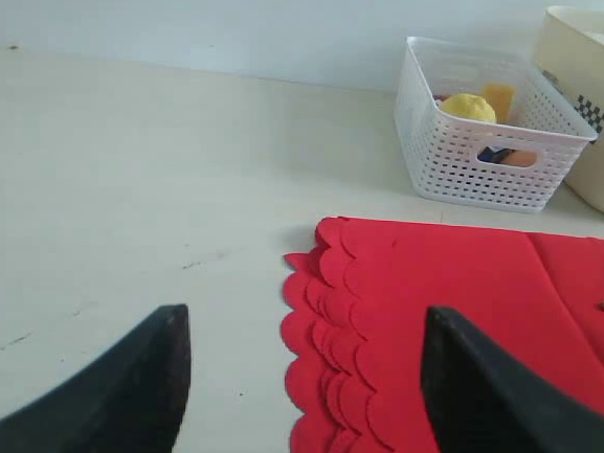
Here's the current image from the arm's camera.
Is point <485, 451> further away from the camera than point <395, 110>? True or false?

False.

For this image, determine the depth of point <266, 42>. Give it in mm.

625 millimeters.

Could you check which is nearer to the camera, point <294, 404> or point <117, 377>?

Point <117, 377>.

depth of point <336, 352>
Give it in mm.

329 millimeters.

In three-dimensional space, how far apart are point <336, 352> and point <489, 334>? Give it in mm.

111 millimeters.

Judging from the image, how far is point <395, 110> from point <266, 42>? Give it in mm.

178 millimeters.

In the actual world, point <485, 451> is how far from point <117, 377>? Give it in mm.

61 millimeters.

